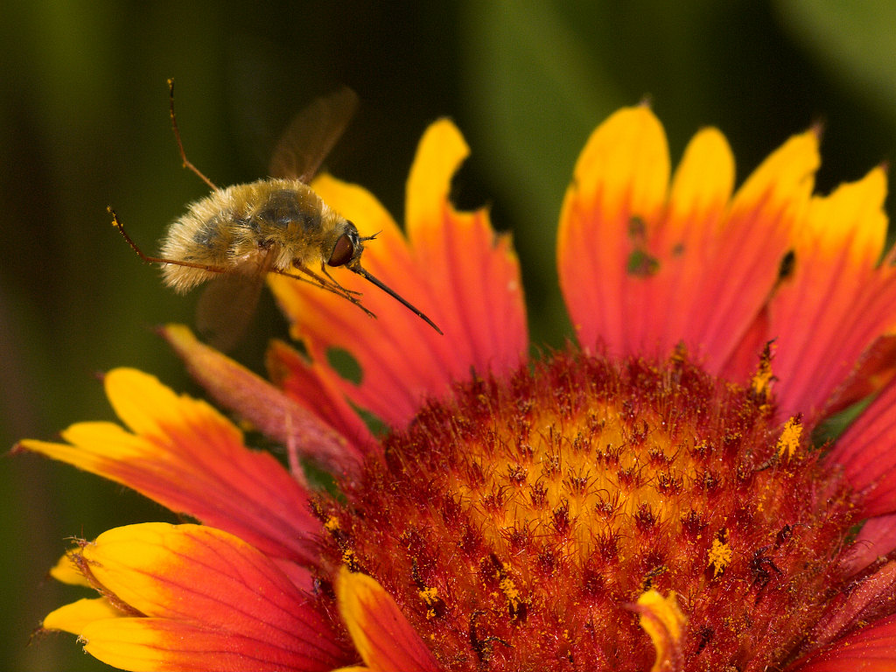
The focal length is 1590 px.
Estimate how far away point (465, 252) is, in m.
0.084
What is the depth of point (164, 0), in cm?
9.8
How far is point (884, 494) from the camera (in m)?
0.068
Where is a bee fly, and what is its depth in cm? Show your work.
Pixel: (265, 227)
Endpoints: (182, 292), (357, 104)
Apparent size = √((357 - 182)² + (292 - 104)²) = 257 px
Real size ≈ 1.2 cm
Depth = focal length · real size / apparent size = 1590 · 1.2 / 257 = 7.4 cm
